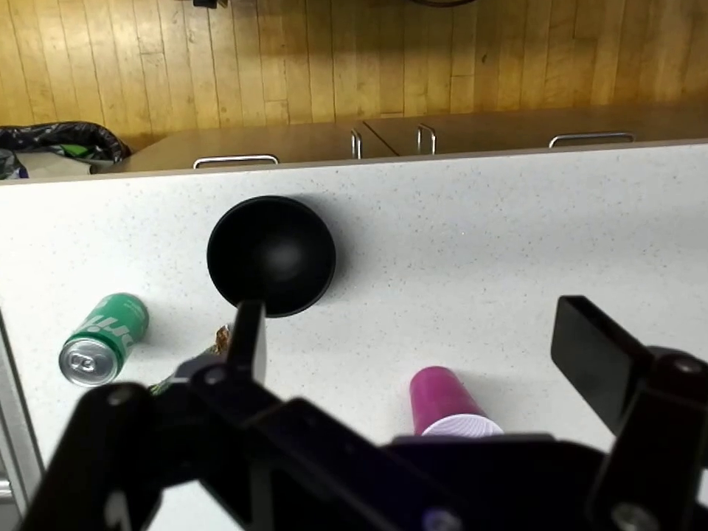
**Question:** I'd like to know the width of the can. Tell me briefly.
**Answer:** It's about 5.5 centimeters across.

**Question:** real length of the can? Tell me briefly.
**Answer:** Estimated 10.8 centimeters.

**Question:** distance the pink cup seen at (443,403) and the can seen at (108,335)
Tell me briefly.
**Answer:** Around 34.0 centimeters.

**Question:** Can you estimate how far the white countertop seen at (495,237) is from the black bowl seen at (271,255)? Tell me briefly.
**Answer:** It comes to 23.7 centimeters.

